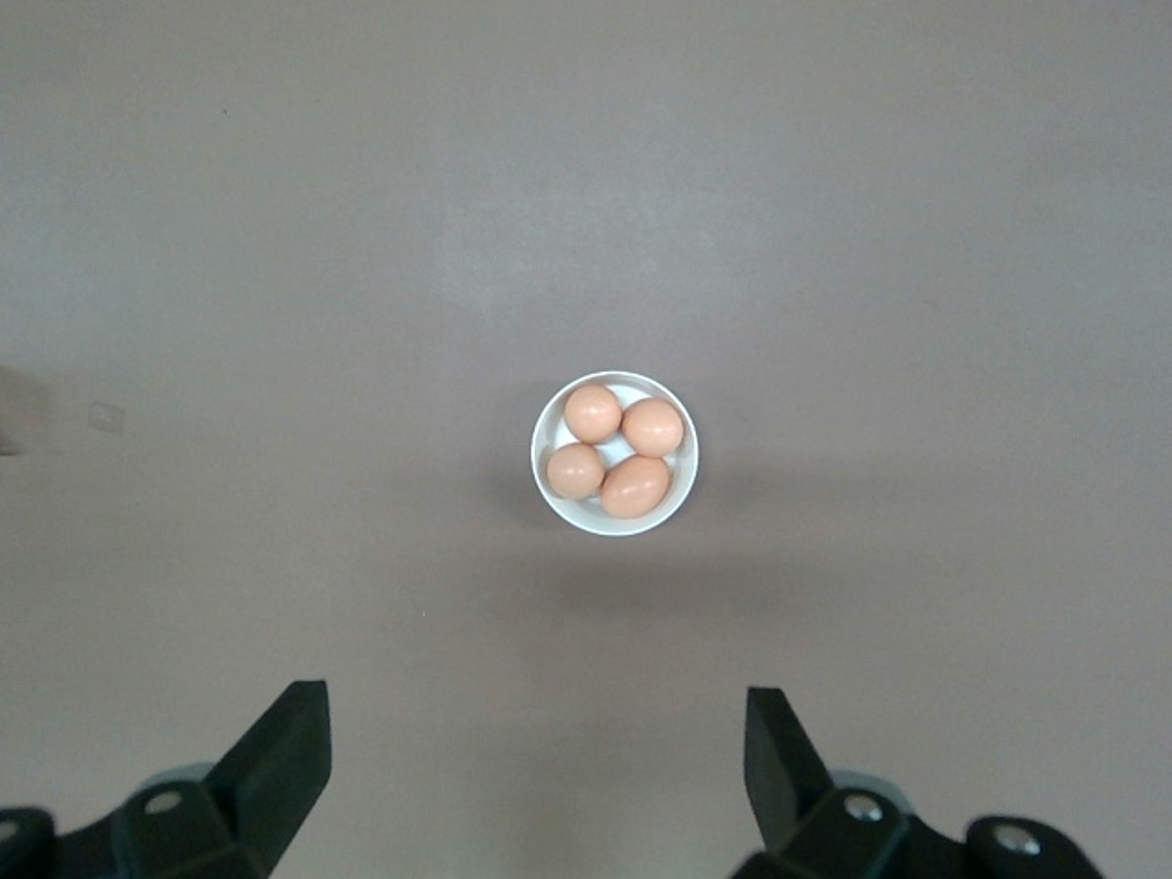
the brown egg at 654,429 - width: 4.1 centimetres
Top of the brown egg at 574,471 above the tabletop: 5.2 centimetres
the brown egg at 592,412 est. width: 4.0 centimetres
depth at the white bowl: 52.5 centimetres
